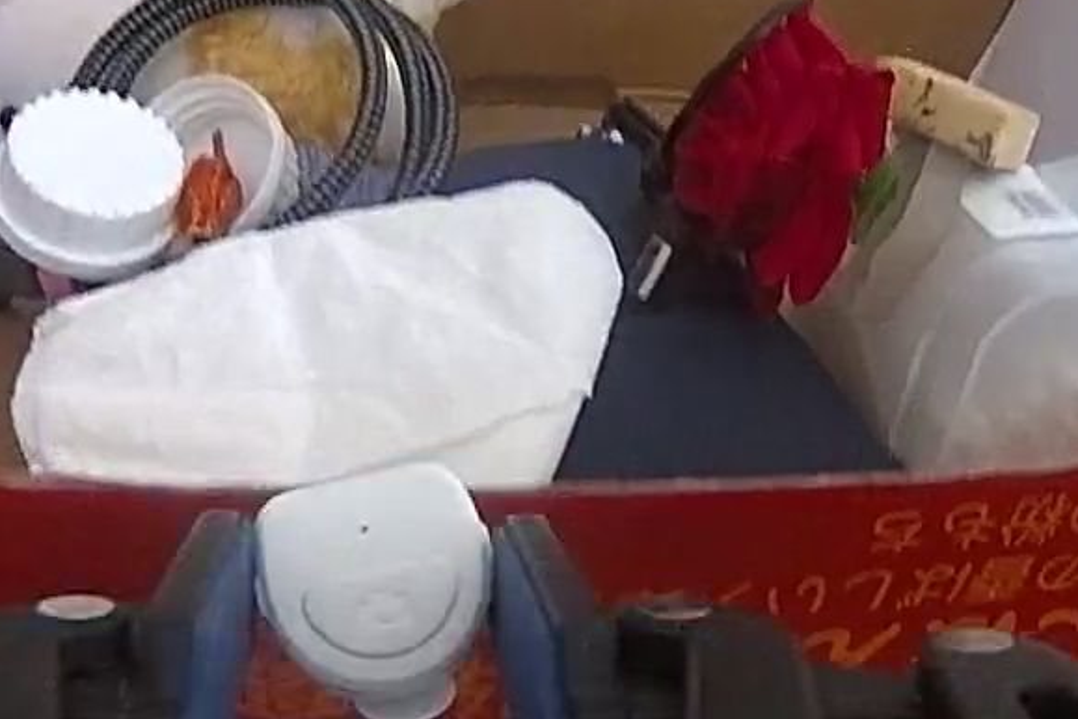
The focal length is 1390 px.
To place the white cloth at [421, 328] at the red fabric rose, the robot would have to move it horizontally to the right in the image.
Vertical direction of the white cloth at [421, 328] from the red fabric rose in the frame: down
